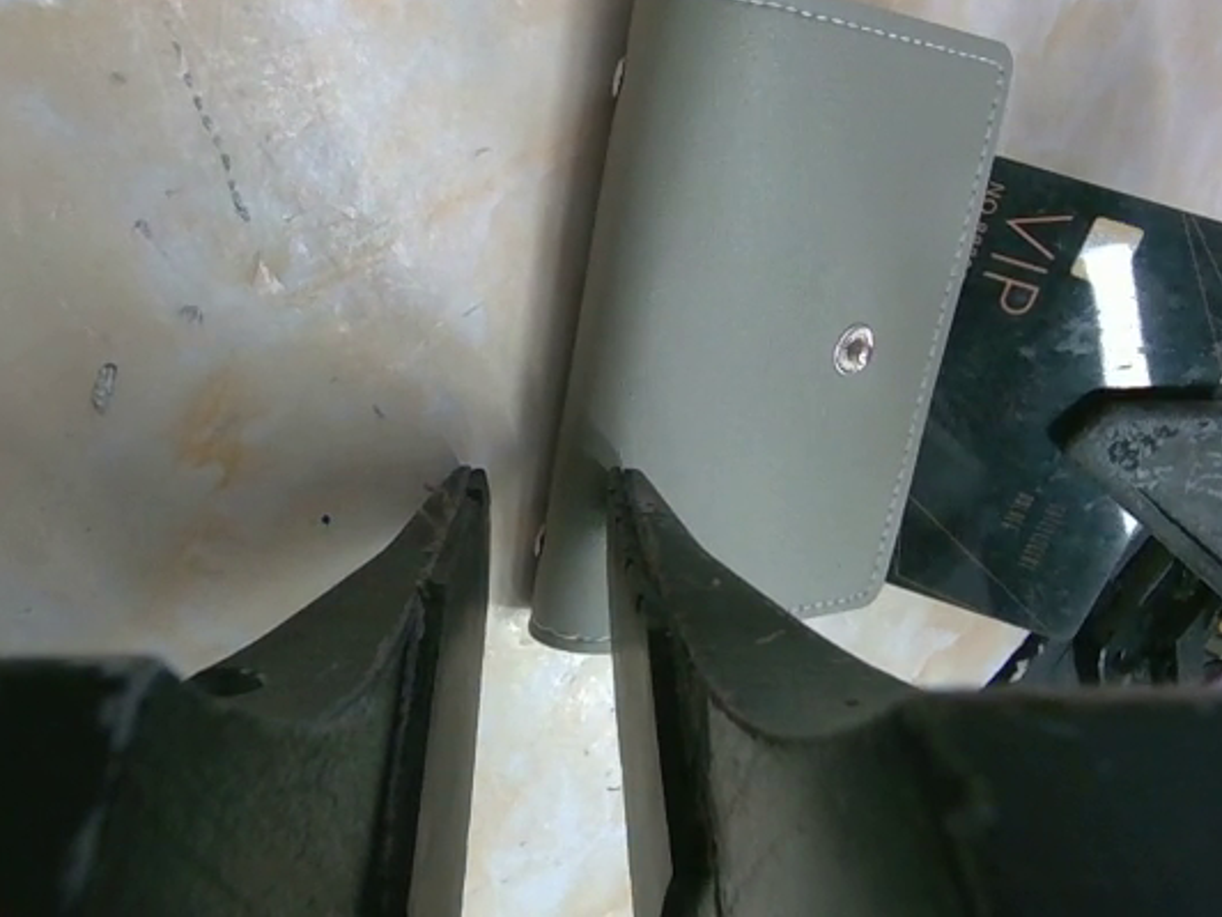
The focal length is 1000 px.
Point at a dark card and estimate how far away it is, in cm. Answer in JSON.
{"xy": [1112, 295], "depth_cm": 17.7}
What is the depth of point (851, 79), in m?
0.147
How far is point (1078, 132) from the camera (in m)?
0.235
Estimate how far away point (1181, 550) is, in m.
0.178
